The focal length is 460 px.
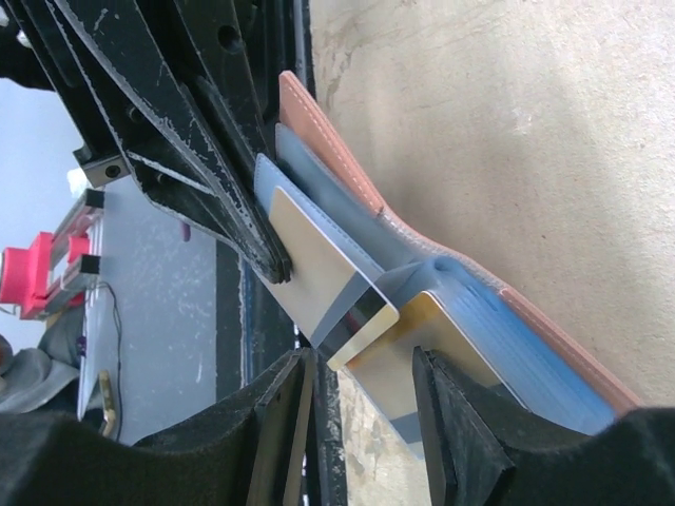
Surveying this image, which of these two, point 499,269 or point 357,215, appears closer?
point 357,215

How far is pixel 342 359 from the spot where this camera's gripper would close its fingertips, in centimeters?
2.6

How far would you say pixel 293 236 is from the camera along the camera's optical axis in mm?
151

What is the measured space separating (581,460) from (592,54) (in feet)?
0.610

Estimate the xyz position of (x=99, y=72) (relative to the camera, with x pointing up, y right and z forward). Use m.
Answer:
(0.062, -0.081, 0.161)

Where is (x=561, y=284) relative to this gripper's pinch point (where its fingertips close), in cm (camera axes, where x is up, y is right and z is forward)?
(2.5, 8.1, 2.9)

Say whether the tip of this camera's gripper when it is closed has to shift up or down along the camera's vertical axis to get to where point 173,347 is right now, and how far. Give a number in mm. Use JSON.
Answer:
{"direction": "down", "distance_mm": 55}

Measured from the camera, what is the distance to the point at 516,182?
196mm

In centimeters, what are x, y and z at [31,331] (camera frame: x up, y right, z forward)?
(-28.7, -111.3, 172.9)

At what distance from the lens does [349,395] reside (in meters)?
0.265

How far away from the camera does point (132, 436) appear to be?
0.515m

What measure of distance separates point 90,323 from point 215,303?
0.431 meters

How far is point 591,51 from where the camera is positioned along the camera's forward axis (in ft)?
0.580

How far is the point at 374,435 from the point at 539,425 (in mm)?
183

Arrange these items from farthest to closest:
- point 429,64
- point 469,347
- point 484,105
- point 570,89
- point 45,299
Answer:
1. point 45,299
2. point 429,64
3. point 484,105
4. point 570,89
5. point 469,347

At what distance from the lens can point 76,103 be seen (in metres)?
0.180

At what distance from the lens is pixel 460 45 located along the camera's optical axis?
0.231 meters

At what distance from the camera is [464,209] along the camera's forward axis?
21.7 cm

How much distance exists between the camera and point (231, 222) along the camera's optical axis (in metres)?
0.170

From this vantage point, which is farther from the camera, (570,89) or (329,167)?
(570,89)

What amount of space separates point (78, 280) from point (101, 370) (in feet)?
0.715

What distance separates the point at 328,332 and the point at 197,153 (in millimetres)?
76

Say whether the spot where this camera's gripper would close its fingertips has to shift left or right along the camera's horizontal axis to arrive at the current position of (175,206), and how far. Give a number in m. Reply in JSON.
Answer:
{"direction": "left", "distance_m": 0.074}

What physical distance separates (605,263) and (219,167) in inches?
5.60

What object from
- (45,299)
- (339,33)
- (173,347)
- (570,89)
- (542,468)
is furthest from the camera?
(45,299)

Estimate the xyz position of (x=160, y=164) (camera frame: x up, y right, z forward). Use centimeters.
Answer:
(3.3, -6.5, 17.5)

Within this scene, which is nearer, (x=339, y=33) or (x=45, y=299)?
(x=339, y=33)
